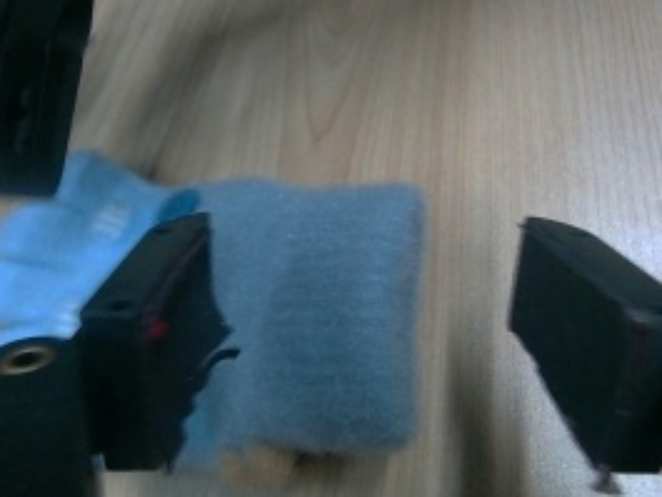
Along the camera's viewing axis, the spot at [16, 38] is 10.2 cm out.
The distance between the lens and the spot at [171, 300] is 7.7 cm.
Seen from the camera, the spot at [201, 191] lies at a depth of 14.7 cm.
The spot at [126, 478] has a depth from the camera of 13.9 cm.
The image puts the spot at [563, 268] at a depth of 8.5 cm.
The spot at [126, 478] and the spot at [88, 206] sit about 7.6 cm from each other.
The Euclidean distance from the spot at [16, 38] to the spot at [201, 191] measures 5.8 cm.
The spot at [323, 485] lies at roughly 12.8 cm from the camera.
